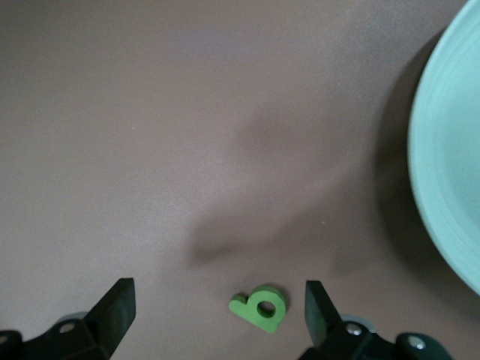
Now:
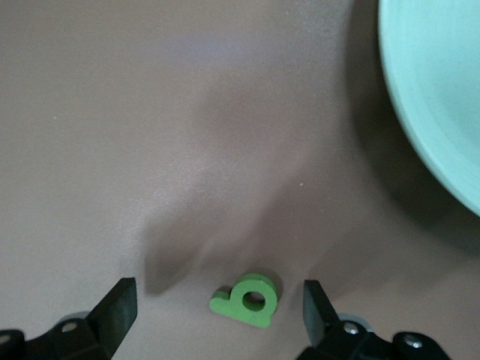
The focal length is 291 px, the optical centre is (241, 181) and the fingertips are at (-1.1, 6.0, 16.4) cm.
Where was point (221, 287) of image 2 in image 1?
[240, 293]
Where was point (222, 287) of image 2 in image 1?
[241, 293]
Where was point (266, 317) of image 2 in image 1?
[274, 324]
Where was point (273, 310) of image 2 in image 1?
[281, 319]
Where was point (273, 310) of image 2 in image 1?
[280, 320]
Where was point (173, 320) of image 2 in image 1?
[195, 311]
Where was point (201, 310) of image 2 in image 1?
[221, 308]
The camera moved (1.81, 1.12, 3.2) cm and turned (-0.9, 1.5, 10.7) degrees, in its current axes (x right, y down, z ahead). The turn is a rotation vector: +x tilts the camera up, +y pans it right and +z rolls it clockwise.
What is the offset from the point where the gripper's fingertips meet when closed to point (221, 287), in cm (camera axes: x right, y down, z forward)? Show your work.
Same point in image 1: (240, 293)
Lens distortion: small
Corrected for the turn = (240, 293) rotated by (0.9, -1.5, -10.7) degrees = (253, 287)
Shift in x = 253 - 221 = 32 px
Pixels from centre = 253 - 241 = 12 px
Depth = (focal length * move right - pixels from centre * move ahead) / shift = (291 * 1.81 - 12 * 3.2) / 32 = (526.71 - 38.4) / 32 = 488.31 / 32 = 15.3 cm
Right of the camera = (x - centre x) * depth / focal length = (221 - 241) * 15.3 / 291 = -1.1 cm
Down from the camera = (y - centre y) * depth / focal length = (287 - 181) * 15.3 / 291 = 5.6 cm
From the fingertips = (right, down, depth) - fingertips = (-1.1, 5.6, 15.3) - (-1.1, 6.0, 16.4) = (0.0, -0.4, -1.1) cm
Between the fingers? yes
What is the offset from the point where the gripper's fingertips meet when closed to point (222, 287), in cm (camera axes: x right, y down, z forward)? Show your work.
Same point in image 1: (241, 293)
Lens distortion: small
Corrected for the turn = (241, 293) rotated by (0.9, -1.5, -10.7) degrees = (254, 287)
Shift in x = 254 - 222 = 32 px
Pixels from centre = 254 - 241 = 13 px
Depth = (focal length * move right - pixels from centre * move ahead) / shift = (291 * 1.81 - 13 * 3.2) / 32 = (526.71 - 41.6) / 32 = 485.11 / 32 = 15.2 cm
Right of the camera = (x - centre x) * depth / focal length = (222 - 241) * 15.2 / 291 = -1.0 cm
Down from the camera = (y - centre y) * depth / focal length = (287 - 181) * 15.2 / 291 = 5.5 cm
From the fingertips = (right, down, depth) - fingertips = (-1.0, 5.5, 15.2) - (-1.1, 6.0, 16.4) = (0.1, -0.5, -1.2) cm
Between the fingers? yes
